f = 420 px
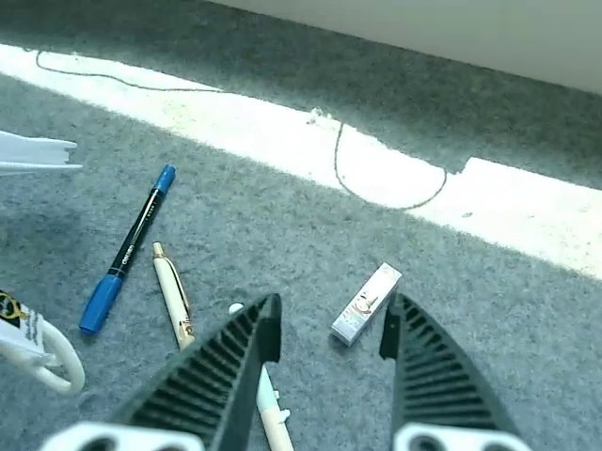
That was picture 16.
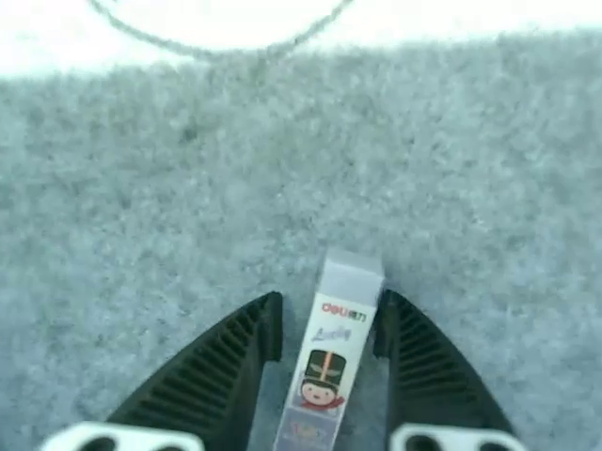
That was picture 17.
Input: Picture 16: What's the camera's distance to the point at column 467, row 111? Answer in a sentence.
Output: The point at column 467, row 111 appears at a camera distance of 391 mm.
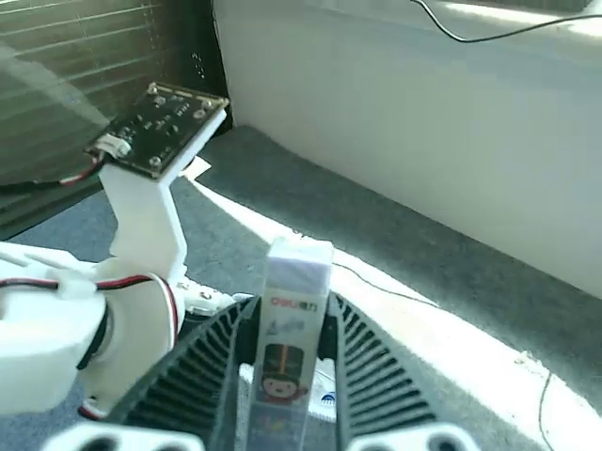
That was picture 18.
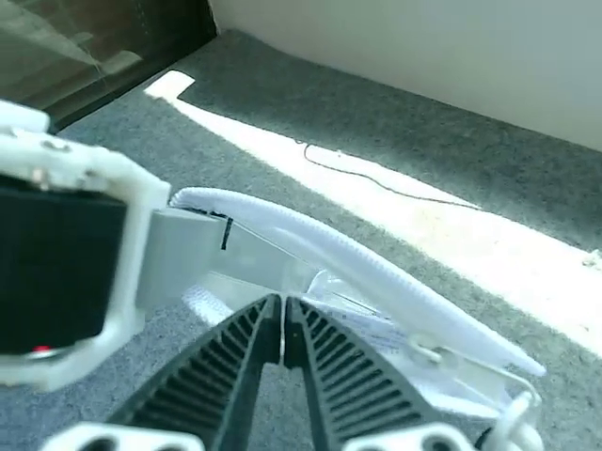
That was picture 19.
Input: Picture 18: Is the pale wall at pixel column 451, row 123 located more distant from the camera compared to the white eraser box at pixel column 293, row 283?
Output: Yes.
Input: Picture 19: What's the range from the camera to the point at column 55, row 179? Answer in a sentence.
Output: Seen from the camera, the point at column 55, row 179 lies at a depth of 77 mm.
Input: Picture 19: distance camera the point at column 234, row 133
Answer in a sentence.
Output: As far as I can tell, the point at column 234, row 133 is 502 mm from the camera.
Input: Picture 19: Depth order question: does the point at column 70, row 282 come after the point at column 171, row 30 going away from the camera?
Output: No.
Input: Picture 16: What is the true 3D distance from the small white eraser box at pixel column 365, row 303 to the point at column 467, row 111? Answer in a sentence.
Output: The distance of the small white eraser box at pixel column 365, row 303 from the point at column 467, row 111 is about 221 mm.
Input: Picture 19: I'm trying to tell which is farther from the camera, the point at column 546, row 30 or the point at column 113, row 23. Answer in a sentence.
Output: Of the point at column 546, row 30 and the point at column 113, row 23, the one farther from the camera is the point at column 113, row 23.
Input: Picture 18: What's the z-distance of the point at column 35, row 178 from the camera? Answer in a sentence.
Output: The point at column 35, row 178 is at a depth of 610 mm.
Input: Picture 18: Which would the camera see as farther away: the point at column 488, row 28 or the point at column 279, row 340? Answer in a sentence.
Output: Of the point at column 488, row 28 and the point at column 279, row 340, the more remote from the camera is the point at column 488, row 28.
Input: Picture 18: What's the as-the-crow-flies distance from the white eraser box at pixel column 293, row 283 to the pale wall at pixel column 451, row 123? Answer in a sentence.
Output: The white eraser box at pixel column 293, row 283 and the pale wall at pixel column 451, row 123 are 414 mm apart.
